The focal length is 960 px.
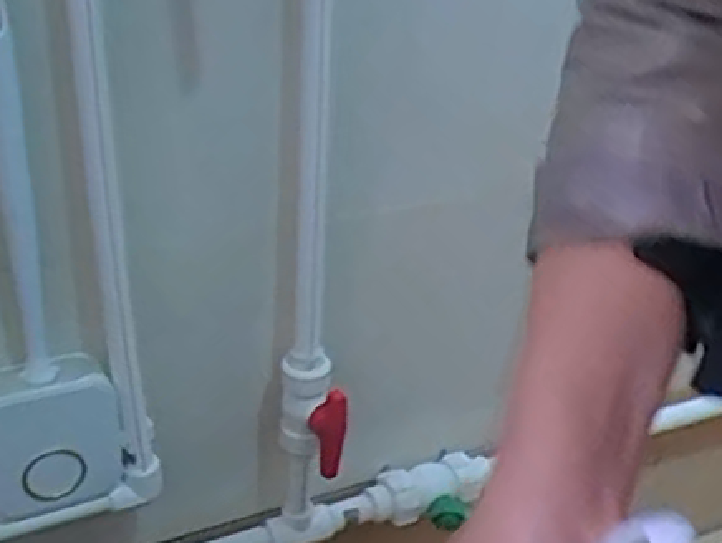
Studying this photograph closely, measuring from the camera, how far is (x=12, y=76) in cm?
62.1

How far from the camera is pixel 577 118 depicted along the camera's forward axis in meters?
0.389

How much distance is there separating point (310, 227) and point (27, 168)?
8.26 inches

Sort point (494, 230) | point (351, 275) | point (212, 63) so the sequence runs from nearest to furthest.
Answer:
point (212, 63)
point (351, 275)
point (494, 230)

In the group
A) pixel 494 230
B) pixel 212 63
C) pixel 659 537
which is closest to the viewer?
pixel 659 537

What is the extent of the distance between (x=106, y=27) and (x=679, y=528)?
451 mm

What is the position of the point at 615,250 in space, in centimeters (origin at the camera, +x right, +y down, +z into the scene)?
(9.6, -0.8, 36.4)

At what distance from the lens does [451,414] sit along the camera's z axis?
0.997m

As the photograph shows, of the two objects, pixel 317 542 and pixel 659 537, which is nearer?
pixel 659 537

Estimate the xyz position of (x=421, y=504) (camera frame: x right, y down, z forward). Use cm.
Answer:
(5.7, 22.0, 90.4)

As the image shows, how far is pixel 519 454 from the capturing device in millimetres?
361

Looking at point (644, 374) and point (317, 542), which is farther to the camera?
point (317, 542)

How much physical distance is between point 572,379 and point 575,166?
8.6 cm

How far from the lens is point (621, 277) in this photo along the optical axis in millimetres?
363

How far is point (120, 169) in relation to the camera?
2.163 feet

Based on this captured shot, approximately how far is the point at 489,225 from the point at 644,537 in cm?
61.8

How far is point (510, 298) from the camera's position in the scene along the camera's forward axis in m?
0.994

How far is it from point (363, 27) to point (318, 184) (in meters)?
0.121

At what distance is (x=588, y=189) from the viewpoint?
0.376 meters

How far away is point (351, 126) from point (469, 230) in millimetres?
240

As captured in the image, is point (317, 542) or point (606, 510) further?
point (317, 542)

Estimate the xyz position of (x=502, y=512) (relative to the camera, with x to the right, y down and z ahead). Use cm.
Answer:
(5.3, 9.0, 35.6)

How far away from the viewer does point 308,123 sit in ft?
2.249
